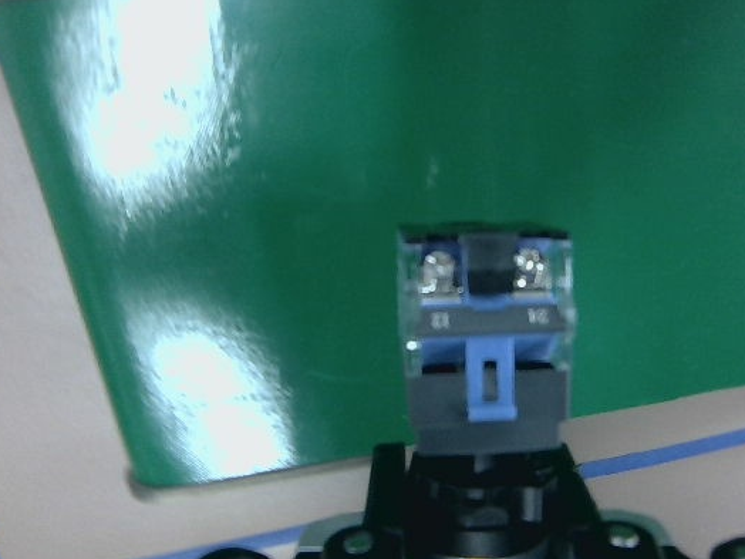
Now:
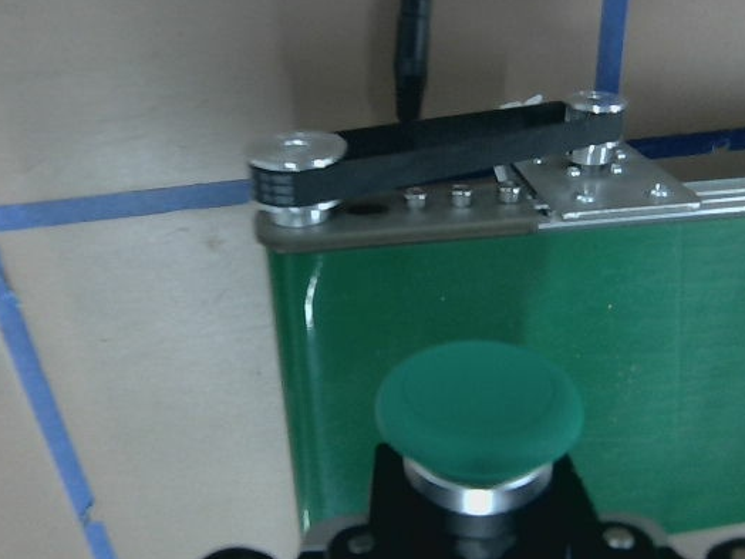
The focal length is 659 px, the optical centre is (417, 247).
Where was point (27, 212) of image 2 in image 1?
out of view
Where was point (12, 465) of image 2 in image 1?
out of view
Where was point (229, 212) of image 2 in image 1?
hidden
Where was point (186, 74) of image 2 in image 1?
out of view
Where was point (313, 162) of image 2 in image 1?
out of view
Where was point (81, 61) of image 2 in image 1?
out of view
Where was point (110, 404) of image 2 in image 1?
out of view
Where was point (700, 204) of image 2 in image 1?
out of view
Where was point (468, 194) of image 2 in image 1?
out of view
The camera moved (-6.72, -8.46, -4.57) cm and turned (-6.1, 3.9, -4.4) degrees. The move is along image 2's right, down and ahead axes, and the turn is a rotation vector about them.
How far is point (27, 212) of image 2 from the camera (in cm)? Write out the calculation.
Same point in image 1: out of view, so can't triangulate
Depth ~ 24.0 cm
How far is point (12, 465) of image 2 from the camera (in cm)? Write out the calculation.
Same point in image 1: out of view, so can't triangulate
Depth ~ 29.2 cm
